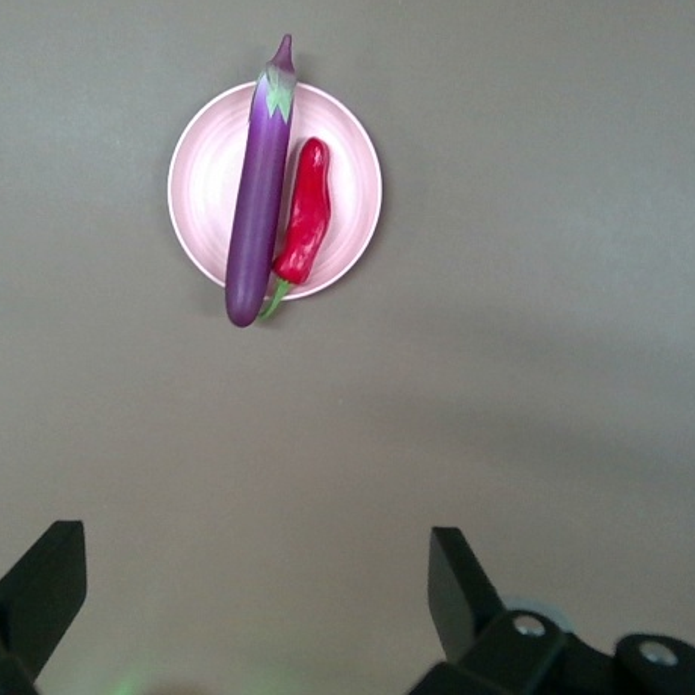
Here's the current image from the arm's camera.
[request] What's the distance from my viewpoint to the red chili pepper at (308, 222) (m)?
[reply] It's 0.527 m away.
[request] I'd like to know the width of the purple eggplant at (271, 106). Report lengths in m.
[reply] 0.037 m wide.
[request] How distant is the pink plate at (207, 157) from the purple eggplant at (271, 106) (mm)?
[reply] That's roughly 91 mm.
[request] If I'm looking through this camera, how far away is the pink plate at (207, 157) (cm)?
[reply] 55.3 cm or so.
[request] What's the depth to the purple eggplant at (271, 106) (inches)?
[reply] Its depth is about 19.4 in.
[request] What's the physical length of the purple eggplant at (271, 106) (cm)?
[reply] It comes to about 24.9 cm.
